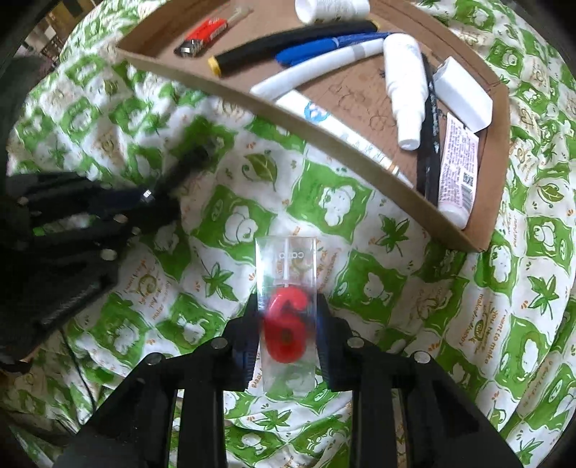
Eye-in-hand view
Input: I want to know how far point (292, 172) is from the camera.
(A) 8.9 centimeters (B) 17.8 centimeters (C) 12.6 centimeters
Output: (C)
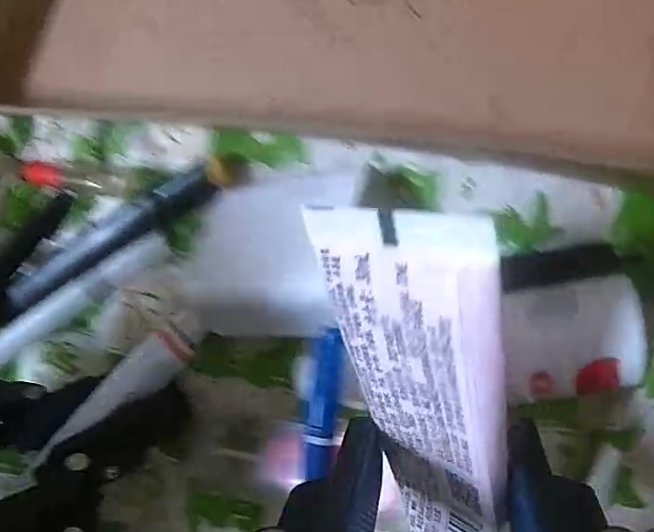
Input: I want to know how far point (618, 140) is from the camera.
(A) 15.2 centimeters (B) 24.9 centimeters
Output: (A)
